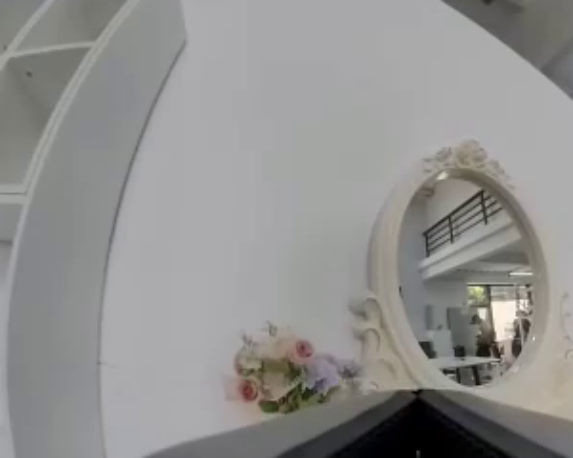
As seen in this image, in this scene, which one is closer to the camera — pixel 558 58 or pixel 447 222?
pixel 447 222

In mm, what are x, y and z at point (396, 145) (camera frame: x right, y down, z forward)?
(287, -236, 743)

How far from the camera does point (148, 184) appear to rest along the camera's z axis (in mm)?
713

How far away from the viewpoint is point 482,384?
51.5 cm

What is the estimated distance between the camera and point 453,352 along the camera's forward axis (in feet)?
1.81

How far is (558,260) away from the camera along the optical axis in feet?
1.93

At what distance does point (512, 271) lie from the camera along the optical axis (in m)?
0.62

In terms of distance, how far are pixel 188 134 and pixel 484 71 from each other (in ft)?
3.55

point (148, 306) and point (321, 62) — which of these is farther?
point (321, 62)

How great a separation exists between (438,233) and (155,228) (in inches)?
26.35

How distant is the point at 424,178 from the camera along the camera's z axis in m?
0.65

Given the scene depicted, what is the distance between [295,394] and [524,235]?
2.473 ft

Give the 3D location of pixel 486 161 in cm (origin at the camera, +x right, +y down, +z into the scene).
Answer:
(53.9, -20.6, 66.2)

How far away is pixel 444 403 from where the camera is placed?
79 millimetres

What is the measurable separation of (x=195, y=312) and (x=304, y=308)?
8.81 inches

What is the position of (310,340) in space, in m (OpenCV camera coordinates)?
(0.039, 0.230, 0.587)

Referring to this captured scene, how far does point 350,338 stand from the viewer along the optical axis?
1.916 feet

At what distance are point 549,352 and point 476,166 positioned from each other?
0.56 m

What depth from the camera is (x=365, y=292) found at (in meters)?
0.59

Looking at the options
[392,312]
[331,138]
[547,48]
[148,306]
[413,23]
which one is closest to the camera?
[392,312]

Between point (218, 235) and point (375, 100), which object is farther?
point (375, 100)

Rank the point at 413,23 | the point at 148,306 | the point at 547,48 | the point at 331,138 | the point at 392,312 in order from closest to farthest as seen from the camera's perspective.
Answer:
1. the point at 392,312
2. the point at 148,306
3. the point at 331,138
4. the point at 413,23
5. the point at 547,48

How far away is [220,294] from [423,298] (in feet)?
1.47
